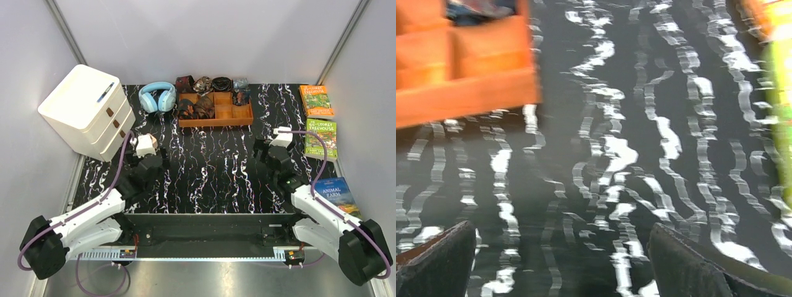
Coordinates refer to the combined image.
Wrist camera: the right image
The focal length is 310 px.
Laterally, the orange tray located at (426, 109) lies away from the gripper tips by 14.7 centimetres to the left.
Straight-line range from the fingertips to the green book located at (790, 94): 30.5 centimetres.
To be level with the orange tray located at (426, 109), the gripper must still advance 20.5 centimetres.
